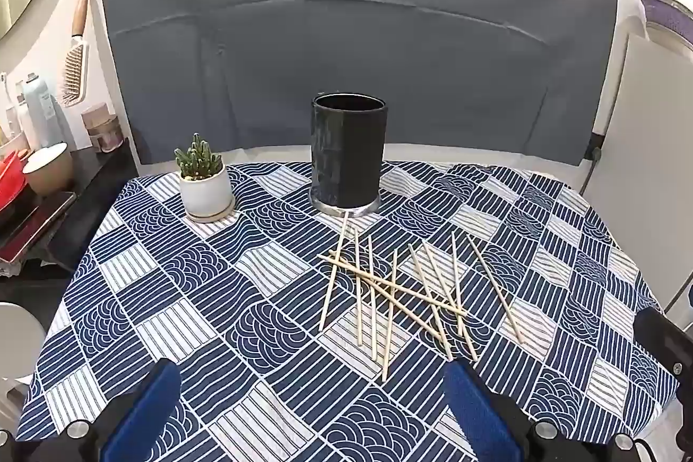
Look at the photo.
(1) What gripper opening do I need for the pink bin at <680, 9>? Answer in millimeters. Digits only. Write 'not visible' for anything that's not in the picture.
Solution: not visible
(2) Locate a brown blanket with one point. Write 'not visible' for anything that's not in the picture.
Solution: not visible
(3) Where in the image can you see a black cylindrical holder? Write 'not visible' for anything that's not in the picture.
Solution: <347, 153>
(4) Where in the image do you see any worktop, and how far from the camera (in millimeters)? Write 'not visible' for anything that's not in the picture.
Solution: <184, 306>, 361 millimetres
